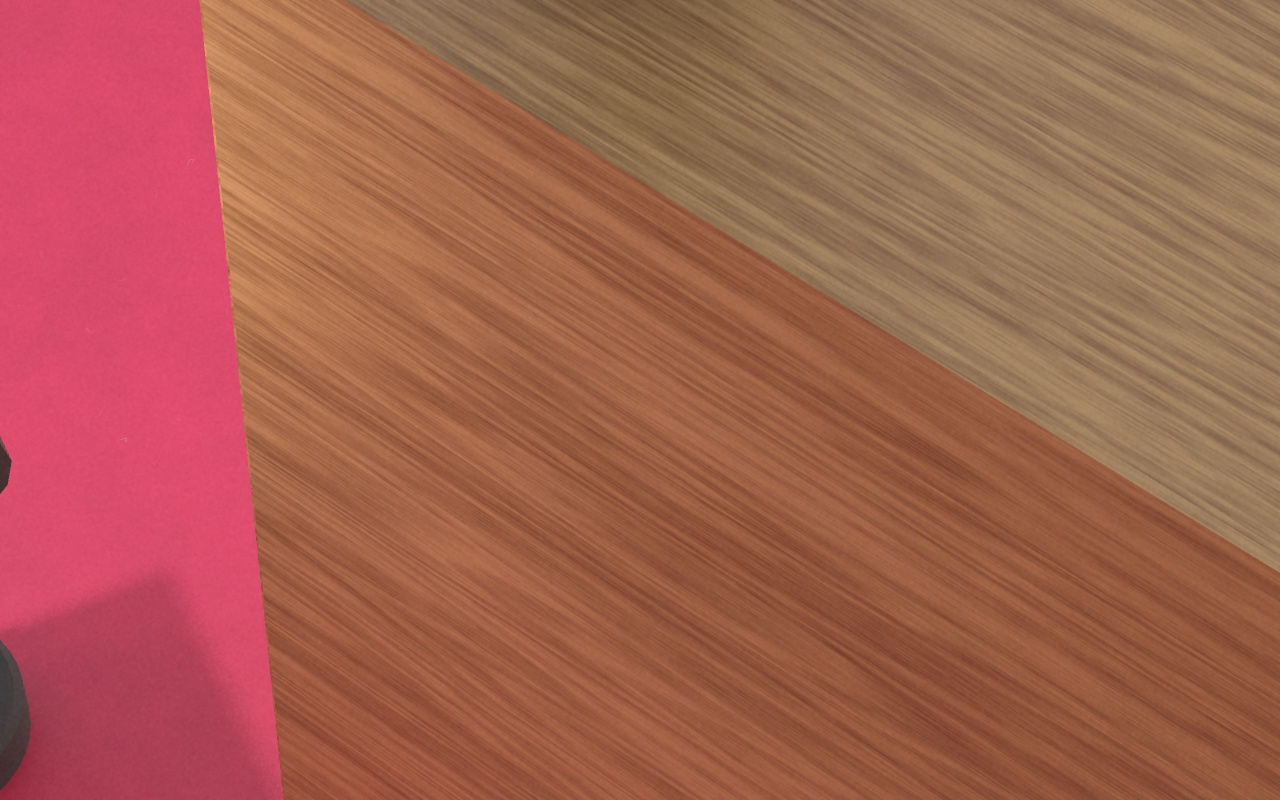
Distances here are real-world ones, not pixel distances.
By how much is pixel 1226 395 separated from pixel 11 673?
74.8cm

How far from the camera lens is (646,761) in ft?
3.85

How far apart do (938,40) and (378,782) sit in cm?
52.1

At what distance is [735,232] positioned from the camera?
901 mm

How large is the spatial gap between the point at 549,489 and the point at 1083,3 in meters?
0.24

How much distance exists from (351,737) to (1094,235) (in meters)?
0.52

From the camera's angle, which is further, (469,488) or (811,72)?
(469,488)

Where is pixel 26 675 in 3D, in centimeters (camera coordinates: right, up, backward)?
(-28.0, -12.6, -151.3)

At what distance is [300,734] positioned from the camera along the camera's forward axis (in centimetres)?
136.9

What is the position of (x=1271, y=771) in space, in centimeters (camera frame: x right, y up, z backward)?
(17.5, -10.3, -91.8)

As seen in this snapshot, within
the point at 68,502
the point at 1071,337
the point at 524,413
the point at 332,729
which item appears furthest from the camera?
the point at 68,502

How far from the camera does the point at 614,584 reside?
1.09 meters

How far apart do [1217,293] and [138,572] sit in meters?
0.77

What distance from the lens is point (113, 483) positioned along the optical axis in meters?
1.57

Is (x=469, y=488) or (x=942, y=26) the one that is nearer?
(x=942, y=26)

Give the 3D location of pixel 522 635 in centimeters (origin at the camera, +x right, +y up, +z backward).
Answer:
(-4.1, -8.3, -116.5)

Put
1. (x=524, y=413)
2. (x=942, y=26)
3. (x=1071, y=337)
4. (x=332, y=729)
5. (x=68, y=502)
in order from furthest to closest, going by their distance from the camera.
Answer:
(x=68, y=502)
(x=332, y=729)
(x=524, y=413)
(x=942, y=26)
(x=1071, y=337)

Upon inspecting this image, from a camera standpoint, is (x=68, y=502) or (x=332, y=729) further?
(x=68, y=502)

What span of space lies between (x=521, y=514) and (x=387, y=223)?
129 millimetres

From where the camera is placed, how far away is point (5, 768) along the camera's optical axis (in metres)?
1.47

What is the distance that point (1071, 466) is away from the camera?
87.5 centimetres

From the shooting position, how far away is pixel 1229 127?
929 mm

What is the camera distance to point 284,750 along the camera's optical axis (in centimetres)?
139.4
